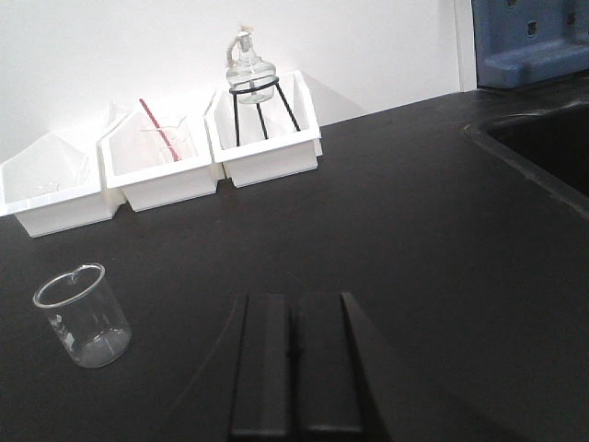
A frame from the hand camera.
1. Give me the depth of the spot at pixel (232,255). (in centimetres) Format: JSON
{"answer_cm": 49.9}
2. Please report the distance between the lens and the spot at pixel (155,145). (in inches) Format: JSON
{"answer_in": 30.1}
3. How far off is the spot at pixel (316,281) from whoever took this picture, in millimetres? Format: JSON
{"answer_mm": 422}
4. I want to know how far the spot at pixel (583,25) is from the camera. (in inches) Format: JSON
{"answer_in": 31.0}
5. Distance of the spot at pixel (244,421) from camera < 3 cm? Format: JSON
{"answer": false}
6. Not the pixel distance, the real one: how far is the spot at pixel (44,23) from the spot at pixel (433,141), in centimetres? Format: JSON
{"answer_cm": 65.1}
